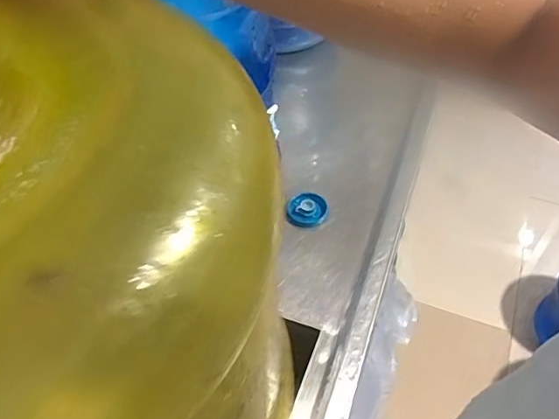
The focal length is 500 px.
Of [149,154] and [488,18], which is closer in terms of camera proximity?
[149,154]

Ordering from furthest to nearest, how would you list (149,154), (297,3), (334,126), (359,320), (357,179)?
(334,126) > (357,179) > (359,320) > (297,3) > (149,154)

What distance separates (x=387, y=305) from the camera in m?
0.989

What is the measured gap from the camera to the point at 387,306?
0.989 metres

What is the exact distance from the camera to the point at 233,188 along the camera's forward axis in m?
0.153

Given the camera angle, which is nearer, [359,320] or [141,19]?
[141,19]

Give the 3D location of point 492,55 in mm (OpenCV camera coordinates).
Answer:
(123, -89, 283)

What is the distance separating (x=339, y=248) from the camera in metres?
0.703

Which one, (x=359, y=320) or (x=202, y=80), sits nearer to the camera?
(x=202, y=80)

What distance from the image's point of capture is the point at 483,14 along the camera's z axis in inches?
10.77

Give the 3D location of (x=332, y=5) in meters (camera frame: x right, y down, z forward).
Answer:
(0.029, -0.108, 0.266)

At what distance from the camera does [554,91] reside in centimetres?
28.0

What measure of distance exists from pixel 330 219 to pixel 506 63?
1.499ft

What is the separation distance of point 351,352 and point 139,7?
0.470m

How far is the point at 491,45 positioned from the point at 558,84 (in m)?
0.044

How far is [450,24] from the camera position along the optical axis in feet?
0.905

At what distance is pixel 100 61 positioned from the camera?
0.179 m

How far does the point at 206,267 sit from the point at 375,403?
0.872 metres

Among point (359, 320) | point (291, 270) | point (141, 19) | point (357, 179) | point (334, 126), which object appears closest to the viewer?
point (141, 19)

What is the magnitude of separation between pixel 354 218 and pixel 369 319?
169 mm

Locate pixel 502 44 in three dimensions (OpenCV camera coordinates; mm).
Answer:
(127, -94, 279)

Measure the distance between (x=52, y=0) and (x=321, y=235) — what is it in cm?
54.0

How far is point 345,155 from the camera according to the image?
77.5 centimetres
